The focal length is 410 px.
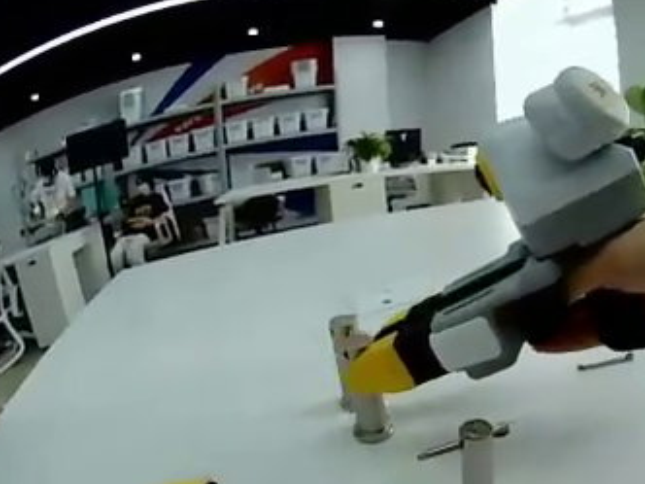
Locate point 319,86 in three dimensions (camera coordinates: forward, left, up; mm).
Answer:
(5354, 136, 2111)

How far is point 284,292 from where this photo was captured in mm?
551

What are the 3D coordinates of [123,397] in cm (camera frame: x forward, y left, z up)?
(33.5, 19.6, -13.1)

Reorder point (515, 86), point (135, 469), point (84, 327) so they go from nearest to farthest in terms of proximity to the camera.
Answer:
1. point (135, 469)
2. point (84, 327)
3. point (515, 86)

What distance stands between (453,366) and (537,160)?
0.10 meters

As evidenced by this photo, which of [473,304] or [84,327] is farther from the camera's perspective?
[84,327]

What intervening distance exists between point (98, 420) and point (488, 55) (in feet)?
16.26

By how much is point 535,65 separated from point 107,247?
14.631ft

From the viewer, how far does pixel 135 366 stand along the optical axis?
397 millimetres

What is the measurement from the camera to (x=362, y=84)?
557.8 cm

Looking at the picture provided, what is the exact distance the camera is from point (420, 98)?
5768 mm

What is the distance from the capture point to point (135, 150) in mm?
5102

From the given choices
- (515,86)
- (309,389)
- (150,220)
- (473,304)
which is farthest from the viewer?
(150,220)

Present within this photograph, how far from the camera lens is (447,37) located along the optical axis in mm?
5070

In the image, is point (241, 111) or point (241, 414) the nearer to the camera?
point (241, 414)

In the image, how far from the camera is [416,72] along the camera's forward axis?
571.8 centimetres

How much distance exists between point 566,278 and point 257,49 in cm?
613.0

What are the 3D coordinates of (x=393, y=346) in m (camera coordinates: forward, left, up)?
(0.195, -0.034, -0.051)

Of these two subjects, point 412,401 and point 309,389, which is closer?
point 412,401

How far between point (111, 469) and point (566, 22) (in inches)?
158.14

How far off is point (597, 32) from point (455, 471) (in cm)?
360.5

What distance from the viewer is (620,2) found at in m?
2.07

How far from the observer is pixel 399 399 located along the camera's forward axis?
268 millimetres
